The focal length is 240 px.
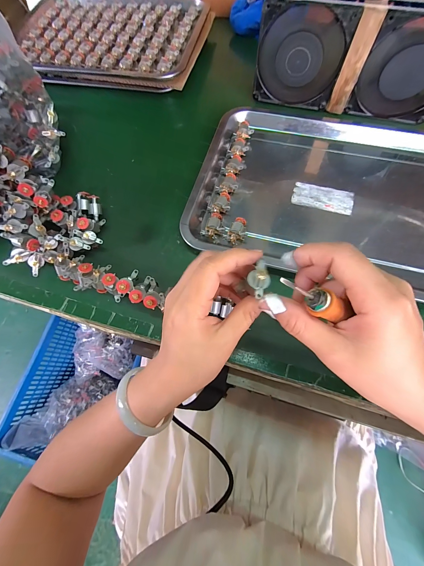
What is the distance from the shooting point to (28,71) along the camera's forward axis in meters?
0.280

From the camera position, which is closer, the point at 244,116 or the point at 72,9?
the point at 244,116

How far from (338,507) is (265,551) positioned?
204 mm

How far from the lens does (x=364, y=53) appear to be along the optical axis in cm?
30.4

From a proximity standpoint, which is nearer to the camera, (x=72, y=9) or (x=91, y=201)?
(x=91, y=201)

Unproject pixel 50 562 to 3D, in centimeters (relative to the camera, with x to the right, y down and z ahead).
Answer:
(-12.5, 21.6, 19.9)

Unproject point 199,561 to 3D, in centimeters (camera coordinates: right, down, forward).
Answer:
(-0.9, 20.0, 18.5)

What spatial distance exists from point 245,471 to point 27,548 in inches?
9.32

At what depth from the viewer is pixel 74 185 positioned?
1.181 feet

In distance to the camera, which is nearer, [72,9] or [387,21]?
[387,21]

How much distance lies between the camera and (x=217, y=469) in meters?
0.338

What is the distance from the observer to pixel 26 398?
2.636 ft

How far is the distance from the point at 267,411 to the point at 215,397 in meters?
0.193

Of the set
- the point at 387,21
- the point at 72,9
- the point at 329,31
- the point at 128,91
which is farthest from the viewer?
the point at 72,9

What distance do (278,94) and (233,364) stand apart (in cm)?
42.0

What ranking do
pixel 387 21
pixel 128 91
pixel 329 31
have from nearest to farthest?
pixel 387 21, pixel 329 31, pixel 128 91

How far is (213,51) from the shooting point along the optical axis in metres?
0.510

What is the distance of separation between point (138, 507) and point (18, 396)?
2.076ft

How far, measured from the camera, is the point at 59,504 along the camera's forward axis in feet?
0.742

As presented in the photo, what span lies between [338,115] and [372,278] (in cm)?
38.8

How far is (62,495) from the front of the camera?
229mm

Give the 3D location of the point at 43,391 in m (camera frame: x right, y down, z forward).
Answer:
(-0.581, 0.372, 0.865)

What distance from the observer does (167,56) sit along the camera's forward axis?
0.398 meters
